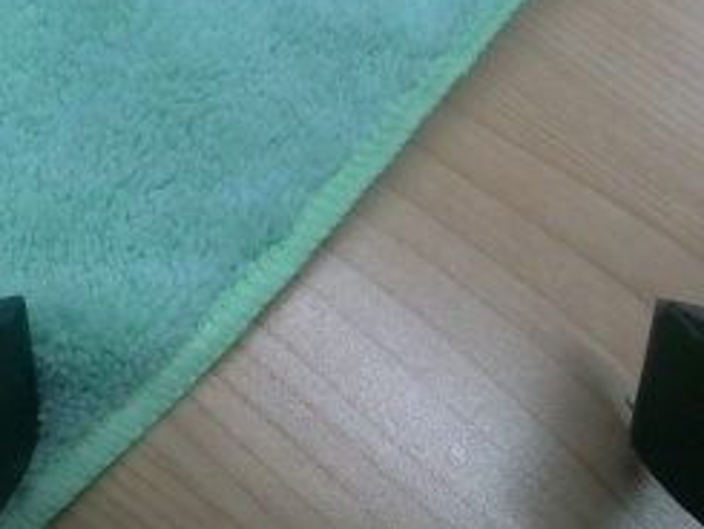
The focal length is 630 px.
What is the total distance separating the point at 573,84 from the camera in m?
0.13

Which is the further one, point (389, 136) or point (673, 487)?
point (389, 136)

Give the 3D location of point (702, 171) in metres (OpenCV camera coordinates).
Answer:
(0.066, -0.018, 0.127)

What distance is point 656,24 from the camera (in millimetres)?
140

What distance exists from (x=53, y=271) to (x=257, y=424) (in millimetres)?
44

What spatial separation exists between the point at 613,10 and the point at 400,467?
0.348ft

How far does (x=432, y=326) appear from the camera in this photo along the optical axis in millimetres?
108

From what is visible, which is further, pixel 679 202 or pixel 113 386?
pixel 679 202

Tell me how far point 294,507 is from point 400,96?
0.08m

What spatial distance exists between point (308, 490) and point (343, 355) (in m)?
0.02

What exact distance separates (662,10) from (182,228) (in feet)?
0.36

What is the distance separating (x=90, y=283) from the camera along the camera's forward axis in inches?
4.01

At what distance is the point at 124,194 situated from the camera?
0.11 metres

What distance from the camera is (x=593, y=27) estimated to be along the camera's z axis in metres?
0.14

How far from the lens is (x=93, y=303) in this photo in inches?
3.96

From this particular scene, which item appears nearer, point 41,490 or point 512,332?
point 41,490

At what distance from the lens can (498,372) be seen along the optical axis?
106 millimetres

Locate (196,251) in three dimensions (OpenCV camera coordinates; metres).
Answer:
(-0.027, -0.002, 0.107)

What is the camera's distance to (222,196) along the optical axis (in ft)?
0.37

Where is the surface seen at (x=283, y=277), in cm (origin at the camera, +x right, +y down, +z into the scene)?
(-1.2, 0.2, 10.7)

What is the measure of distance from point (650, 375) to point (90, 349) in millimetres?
82
